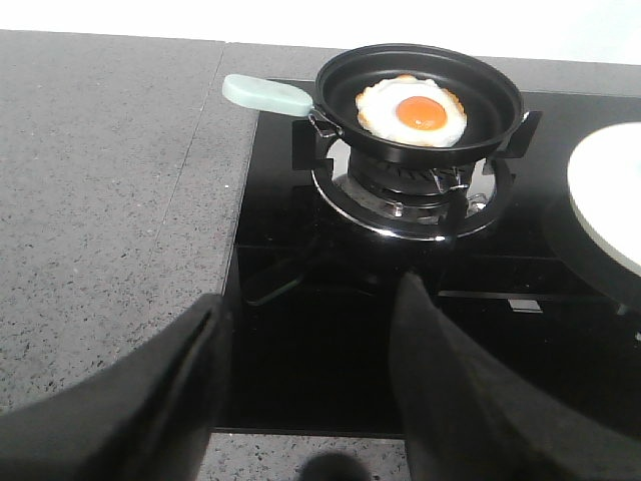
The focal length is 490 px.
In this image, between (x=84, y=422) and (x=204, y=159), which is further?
(x=204, y=159)

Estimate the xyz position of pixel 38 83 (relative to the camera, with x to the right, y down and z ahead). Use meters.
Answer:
(-0.319, -0.152, 0.559)

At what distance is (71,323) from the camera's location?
0.330 meters

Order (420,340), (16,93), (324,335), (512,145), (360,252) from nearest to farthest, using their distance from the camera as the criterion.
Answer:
(420,340) → (324,335) → (360,252) → (512,145) → (16,93)

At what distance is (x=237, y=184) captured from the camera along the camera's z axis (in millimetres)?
444

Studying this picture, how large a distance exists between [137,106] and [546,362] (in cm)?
45.7

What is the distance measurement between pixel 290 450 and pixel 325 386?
0.138ft

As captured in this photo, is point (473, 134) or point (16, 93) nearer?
point (473, 134)

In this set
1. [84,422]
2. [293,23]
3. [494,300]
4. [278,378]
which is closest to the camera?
[84,422]

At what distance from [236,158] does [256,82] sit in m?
0.144

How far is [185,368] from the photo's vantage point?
88 mm

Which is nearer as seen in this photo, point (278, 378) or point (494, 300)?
point (278, 378)

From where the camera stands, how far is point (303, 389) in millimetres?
300

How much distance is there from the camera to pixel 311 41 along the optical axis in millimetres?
665

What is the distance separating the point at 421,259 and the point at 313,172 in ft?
0.405

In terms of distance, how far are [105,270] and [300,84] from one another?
32.2 cm

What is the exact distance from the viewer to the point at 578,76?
63.7cm

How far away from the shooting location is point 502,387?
0.267ft

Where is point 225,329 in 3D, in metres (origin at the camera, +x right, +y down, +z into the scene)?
(-0.022, 0.025, 0.111)

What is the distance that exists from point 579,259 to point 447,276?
0.110 m

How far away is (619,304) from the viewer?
1.174 feet

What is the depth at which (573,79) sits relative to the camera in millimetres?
629

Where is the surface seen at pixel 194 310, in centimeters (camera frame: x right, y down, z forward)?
(-2.8, 2.0, 10.7)
